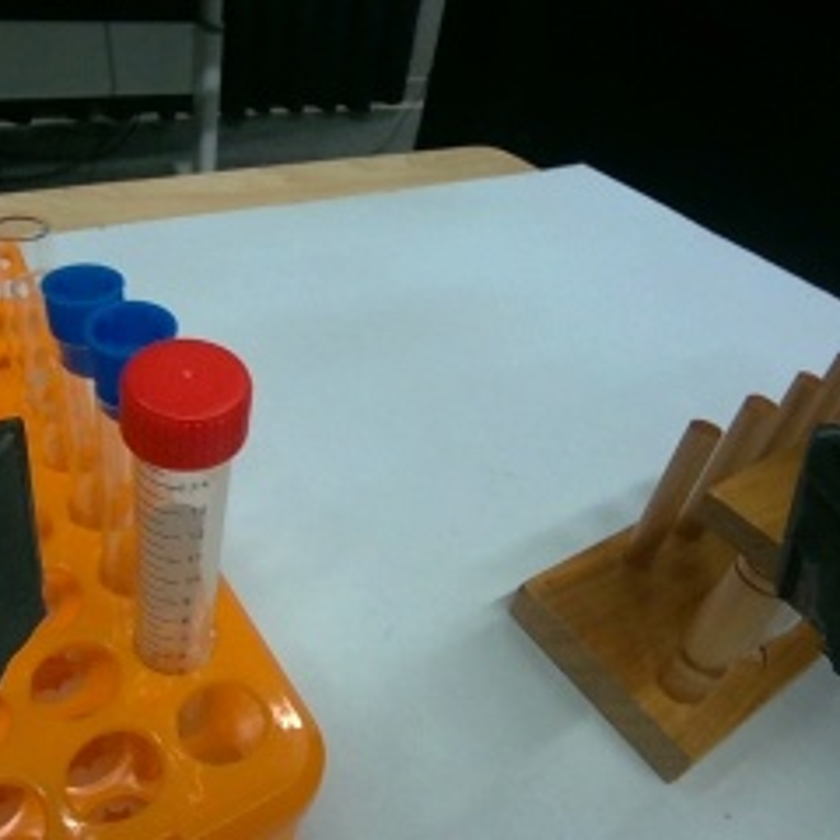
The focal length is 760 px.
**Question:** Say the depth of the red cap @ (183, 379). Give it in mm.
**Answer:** 119 millimetres

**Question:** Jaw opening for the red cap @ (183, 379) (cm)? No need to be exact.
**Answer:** 2 centimetres

